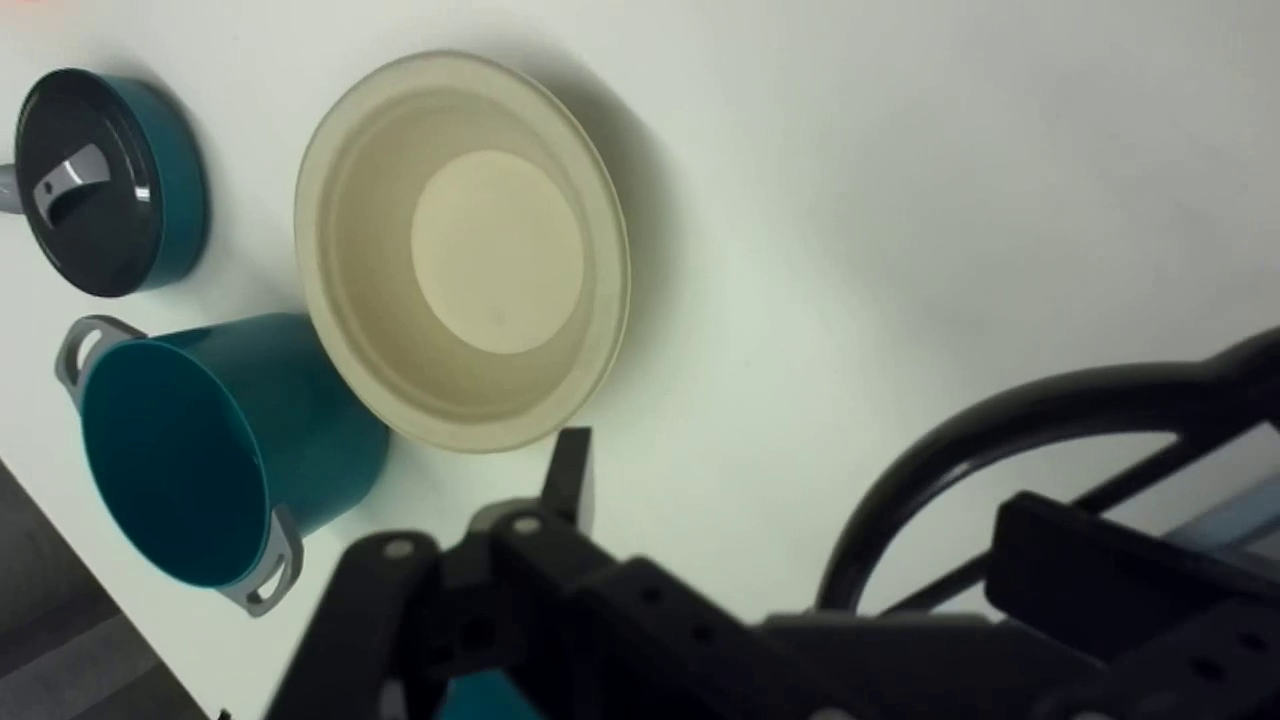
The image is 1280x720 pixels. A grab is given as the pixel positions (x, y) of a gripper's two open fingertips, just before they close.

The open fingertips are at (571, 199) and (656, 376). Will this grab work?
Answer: No

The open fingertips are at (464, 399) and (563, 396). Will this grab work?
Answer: No

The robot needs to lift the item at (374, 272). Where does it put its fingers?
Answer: [[440, 39], [470, 173]]

